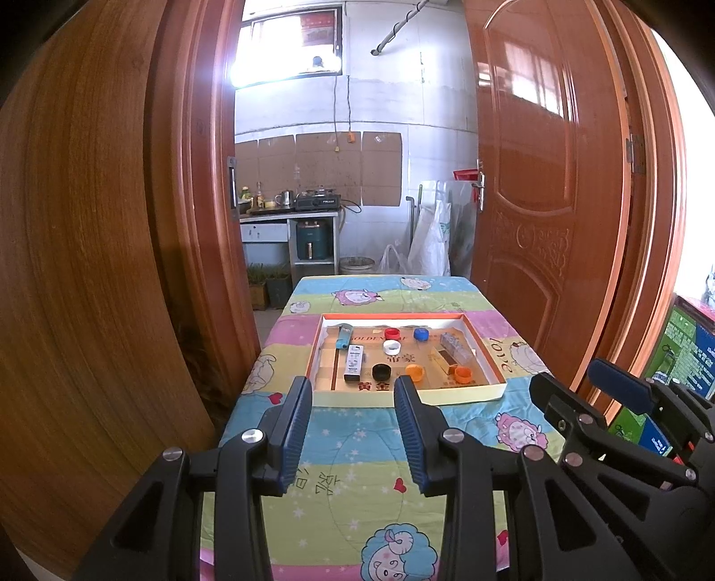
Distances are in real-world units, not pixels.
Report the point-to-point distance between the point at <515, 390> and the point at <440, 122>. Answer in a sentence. The estimated distance from the point at <440, 122> to the point at <515, 390> is 235.0 cm.
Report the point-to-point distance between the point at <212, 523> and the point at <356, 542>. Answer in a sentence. The estimated distance from the point at <356, 542> to the point at <212, 523> is 15.2 cm.
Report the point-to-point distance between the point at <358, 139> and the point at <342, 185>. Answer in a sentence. The estimated distance from the point at <342, 185> to the point at <358, 139> is 43.1 cm.
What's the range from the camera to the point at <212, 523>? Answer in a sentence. The point at <212, 523> is at a depth of 19.4 cm.
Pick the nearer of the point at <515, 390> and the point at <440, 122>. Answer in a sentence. Of the point at <515, 390> and the point at <440, 122>, the lower depth value goes to the point at <515, 390>.
